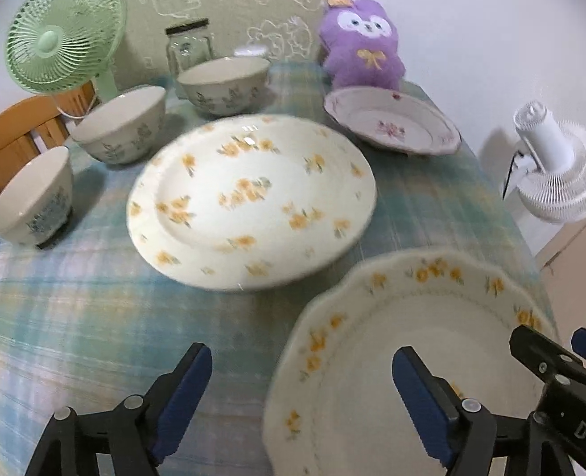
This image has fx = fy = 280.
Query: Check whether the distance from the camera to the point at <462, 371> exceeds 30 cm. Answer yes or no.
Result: No.
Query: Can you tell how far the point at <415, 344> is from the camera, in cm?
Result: 15.8
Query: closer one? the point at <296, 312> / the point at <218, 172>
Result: point at <296, 312>
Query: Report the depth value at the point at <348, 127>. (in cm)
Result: 26.7
